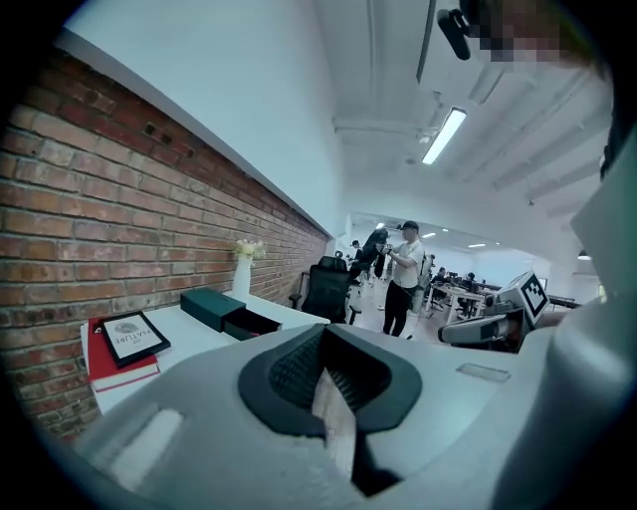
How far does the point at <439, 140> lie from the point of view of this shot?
About 143.9 cm.
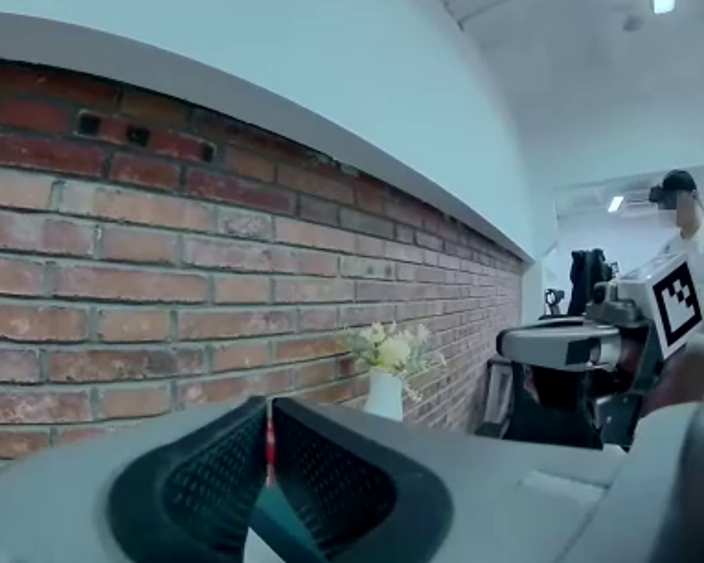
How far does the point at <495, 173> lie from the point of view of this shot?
About 134.9 cm.
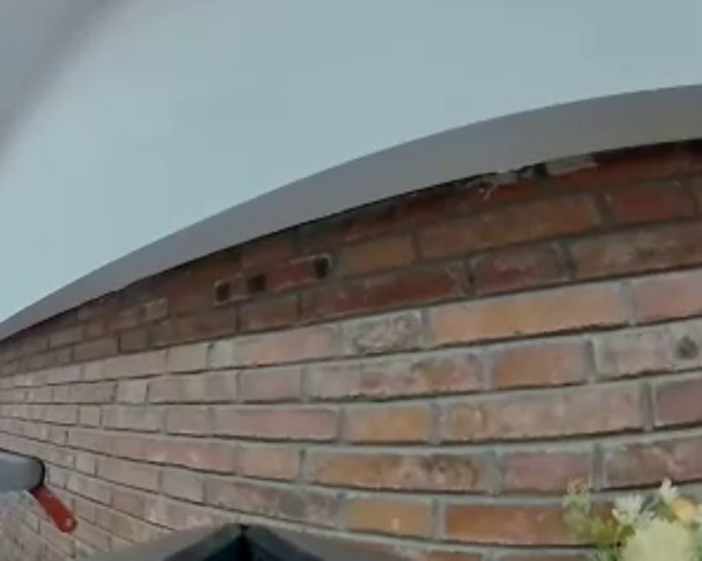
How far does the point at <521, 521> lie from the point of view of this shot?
About 34.5 cm.
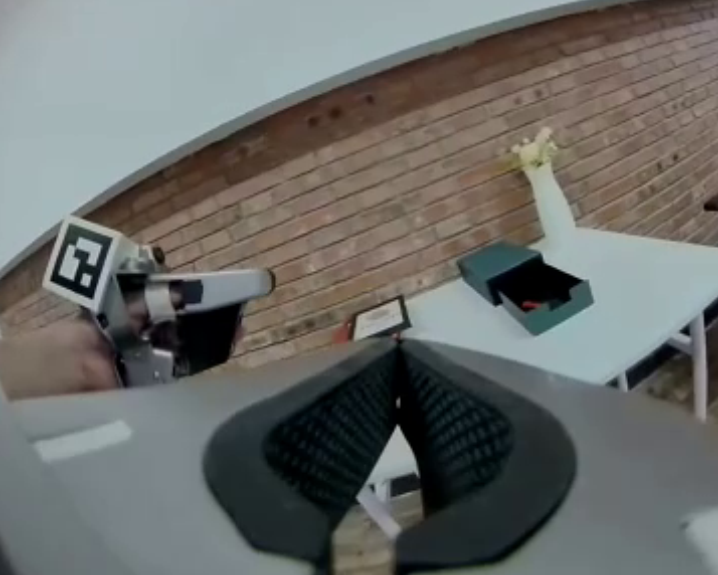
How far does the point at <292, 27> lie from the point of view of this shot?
About 63.8 cm.
